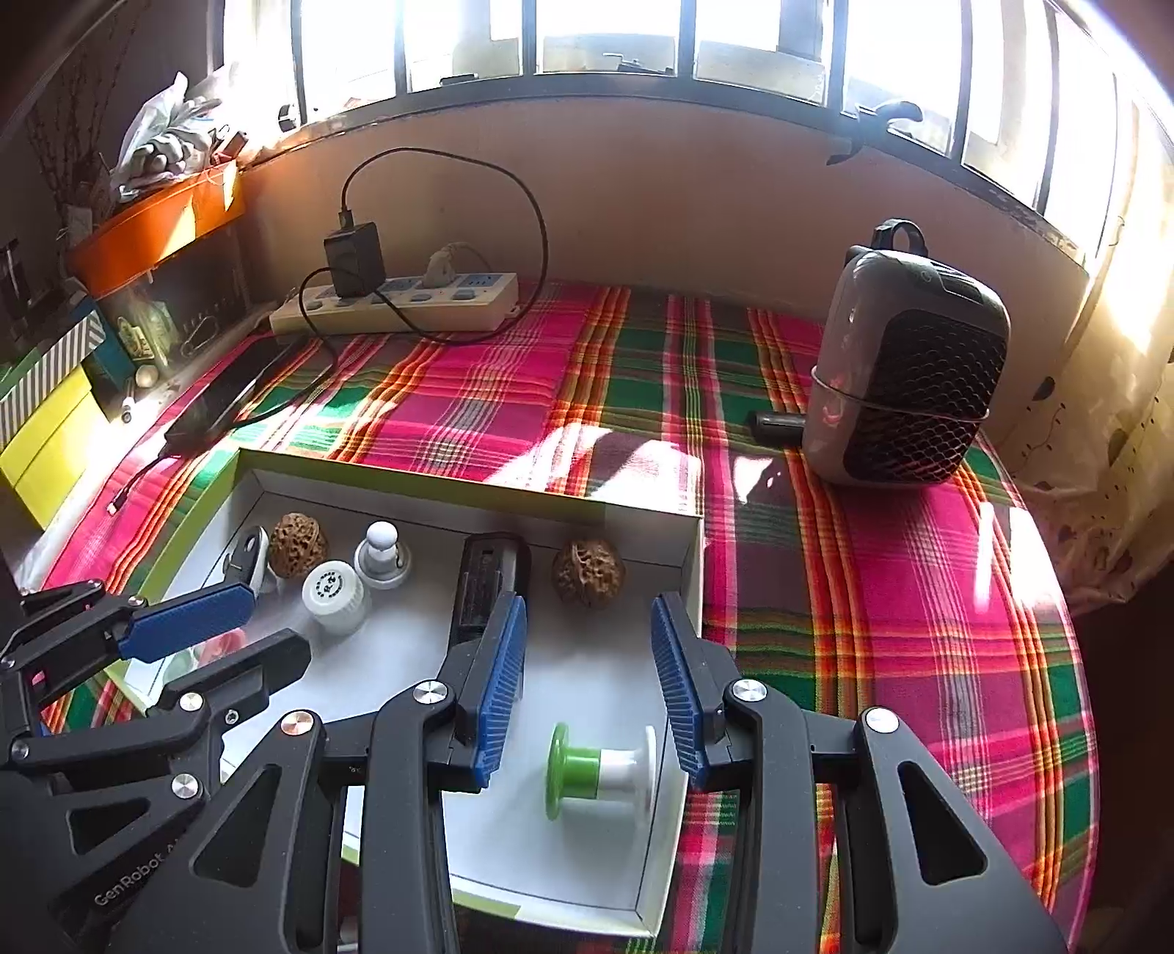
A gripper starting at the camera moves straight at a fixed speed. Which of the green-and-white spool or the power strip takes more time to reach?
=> the power strip
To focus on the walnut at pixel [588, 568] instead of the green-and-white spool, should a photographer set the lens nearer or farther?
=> farther
